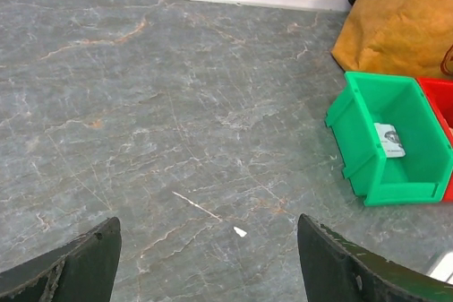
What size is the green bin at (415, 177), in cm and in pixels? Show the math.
True size ≈ 19.9 cm
Edge pixels: (351, 72), (419, 202)
Size in the image = √((419 − 351)² + (202 − 72)²) = 147 px
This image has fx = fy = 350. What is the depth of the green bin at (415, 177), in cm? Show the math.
Depth = focal length × true size ÷ size in the image = 350 × 19.9 ÷ 147 = 47.4 cm
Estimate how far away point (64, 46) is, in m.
0.50
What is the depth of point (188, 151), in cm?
45.8
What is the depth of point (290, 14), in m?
0.65
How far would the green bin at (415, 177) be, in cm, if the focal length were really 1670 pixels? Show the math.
Depth = focal length × true size ÷ size in the image = 1670 × 19.9 ÷ 147 = 226.1 cm
